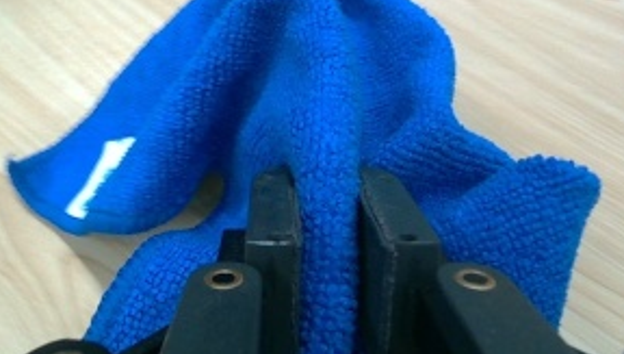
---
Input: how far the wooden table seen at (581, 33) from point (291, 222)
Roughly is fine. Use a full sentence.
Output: As the crow flies, the wooden table seen at (581, 33) to point (291, 222) is 23 centimeters.
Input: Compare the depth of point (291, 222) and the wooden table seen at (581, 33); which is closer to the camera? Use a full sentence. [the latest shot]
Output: In the depth comparison of point (291, 222) and the wooden table seen at (581, 33), the closer one is point (291, 222).
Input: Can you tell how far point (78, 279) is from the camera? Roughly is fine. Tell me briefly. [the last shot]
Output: Point (78, 279) sits 16 centimeters from the camera.
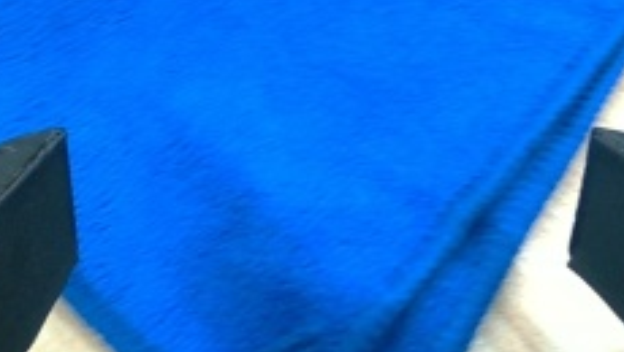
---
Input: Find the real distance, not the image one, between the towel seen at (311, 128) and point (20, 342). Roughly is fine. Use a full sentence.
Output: The Euclidean distance from the towel seen at (311, 128) to point (20, 342) measures 8 centimeters.
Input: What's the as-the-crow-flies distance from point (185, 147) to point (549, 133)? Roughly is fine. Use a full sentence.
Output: The actual distance between point (185, 147) and point (549, 133) is close to 9 centimeters.
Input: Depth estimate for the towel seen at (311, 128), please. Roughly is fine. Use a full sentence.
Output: The towel seen at (311, 128) appears at a camera distance of 14 centimeters.
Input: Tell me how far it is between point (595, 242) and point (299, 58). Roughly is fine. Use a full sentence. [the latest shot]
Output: A string stretched from point (595, 242) to point (299, 58) would measure 8 centimeters.
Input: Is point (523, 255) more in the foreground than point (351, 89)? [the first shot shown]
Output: yes
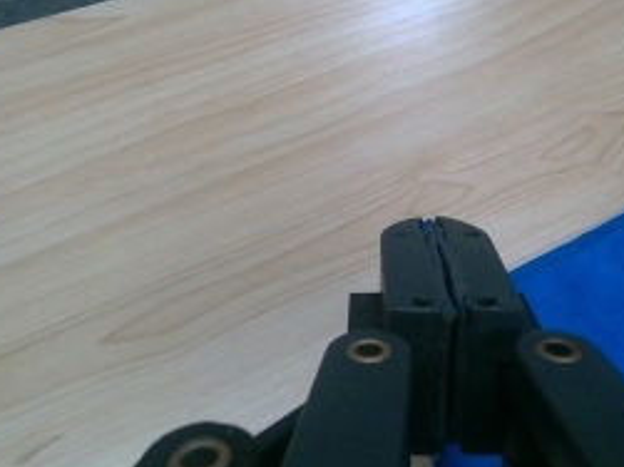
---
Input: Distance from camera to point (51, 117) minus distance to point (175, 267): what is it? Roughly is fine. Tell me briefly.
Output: The range offset of point (51, 117) beyond point (175, 267) is 4 centimeters.
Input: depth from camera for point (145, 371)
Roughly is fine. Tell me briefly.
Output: Point (145, 371) sits 19 centimeters from the camera.
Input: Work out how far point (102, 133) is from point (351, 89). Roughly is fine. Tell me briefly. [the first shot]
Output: As the crow flies, point (102, 133) to point (351, 89) is 11 centimeters.
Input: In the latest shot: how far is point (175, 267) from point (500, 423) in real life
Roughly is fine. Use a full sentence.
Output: The segment joining point (500, 423) and point (175, 267) has a length of 16 centimeters.
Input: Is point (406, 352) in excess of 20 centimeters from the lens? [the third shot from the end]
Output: no
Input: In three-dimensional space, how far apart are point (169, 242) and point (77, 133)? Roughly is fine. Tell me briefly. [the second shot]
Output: The distance of point (169, 242) from point (77, 133) is about 4 centimeters.
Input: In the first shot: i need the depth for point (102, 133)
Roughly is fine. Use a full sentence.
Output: Relative to the camera, point (102, 133) sits at a depth of 18 centimeters.
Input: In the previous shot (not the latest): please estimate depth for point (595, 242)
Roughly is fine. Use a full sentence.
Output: From where the picture was taken, point (595, 242) is about 9 centimeters away.
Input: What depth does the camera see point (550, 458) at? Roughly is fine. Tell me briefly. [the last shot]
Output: The photo places point (550, 458) at a depth of 6 centimeters.
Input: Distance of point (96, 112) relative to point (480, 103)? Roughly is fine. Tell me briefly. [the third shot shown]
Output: The straight-line distance between point (480, 103) and point (96, 112) is 18 centimeters.
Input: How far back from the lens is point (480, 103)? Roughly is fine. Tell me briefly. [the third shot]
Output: Along the camera's viewing axis, point (480, 103) is 25 centimeters out.
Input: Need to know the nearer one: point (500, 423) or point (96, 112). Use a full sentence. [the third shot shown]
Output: Out of point (500, 423) and point (96, 112), closest to the camera is point (500, 423).
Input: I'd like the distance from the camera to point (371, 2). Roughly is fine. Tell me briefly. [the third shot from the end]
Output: Along the camera's viewing axis, point (371, 2) is 16 centimeters out.
